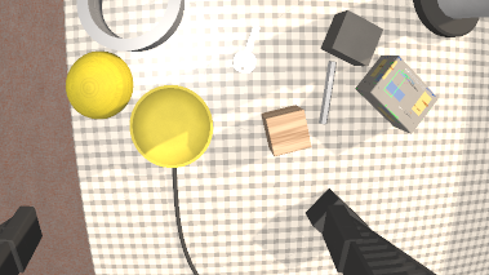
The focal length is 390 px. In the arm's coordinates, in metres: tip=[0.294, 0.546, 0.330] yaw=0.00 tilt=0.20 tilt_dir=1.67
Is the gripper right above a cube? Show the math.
Cube: pixel (287, 129)
Spot straight below the gripper: (199, 116)
Error right in the picture ~ 0.085 m
Error up in the picture ~ -0.008 m
Picture right, in the arm's axes = (cos(yaw), sin(yaw)) = (cos(0.00), sin(0.00)) = (1.000, 0.000)
Picture up, in the arm's axes = (-sin(yaw), cos(yaw)) = (0.000, 1.000)
Move = error right * picture right + error up * picture up = 0.085 * (1.000, 0.000) + (-0.008) * (0.000, 1.000) = (0.085, -0.008) m
Goal = tip + move = (0.294, 0.546) + (0.085, -0.008) = (0.379, 0.538) m
Length of the move = sqrt(0.085**2 + (-0.008)**2) = 0.085 m
Lined up (within 0.02 m)? 0.085 >= 0.02, so no
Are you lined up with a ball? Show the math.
Ball: pixel (99, 85)
Spot straight below the gripper: (199, 116)
Error right in the picture ~ -0.086 m
Error up in the picture ~ 0.037 m
Picture right, in the arm's axes = (cos(yaw), sin(yaw)) = (cos(0.00), sin(0.00)) = (1.000, 0.000)
Picture up, in the arm's axes = (-sin(yaw), cos(yaw)) = (0.000, 1.000)
Move = error right * picture right + error up * picture up = -0.086 * (1.000, 0.000) + 0.037 * (0.000, 1.000) = (-0.086, 0.037) m
Goal = tip + move = (0.294, 0.546) + (-0.086, 0.037) = (0.208, 0.583) m
Length of the move = sqrt((-0.086)**2 + 0.037**2) = 0.094 m
Lined up (within 0.02 m)? 0.094 >= 0.02, so no
